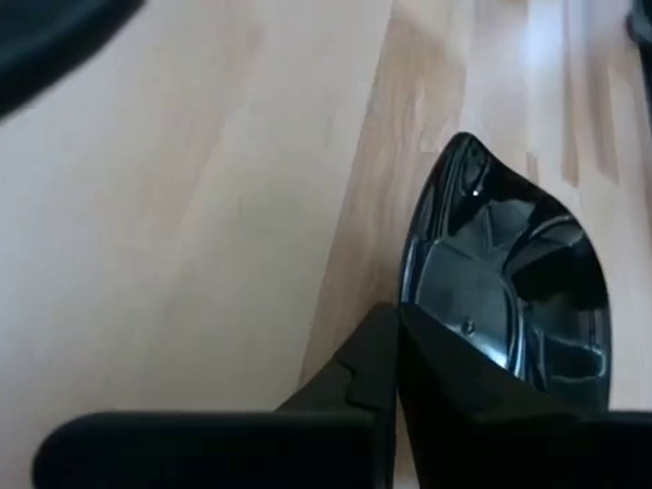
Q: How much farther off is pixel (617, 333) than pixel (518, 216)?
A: ~6.9 cm
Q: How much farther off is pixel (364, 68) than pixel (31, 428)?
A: ~8.0 cm
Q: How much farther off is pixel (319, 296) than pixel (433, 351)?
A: ~4.8 cm
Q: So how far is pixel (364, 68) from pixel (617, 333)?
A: ~16.6 cm
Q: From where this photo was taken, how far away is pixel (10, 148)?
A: ~9.8 cm
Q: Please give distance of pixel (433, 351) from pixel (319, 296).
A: ~5.2 cm
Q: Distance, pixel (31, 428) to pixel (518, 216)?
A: ~12.7 cm
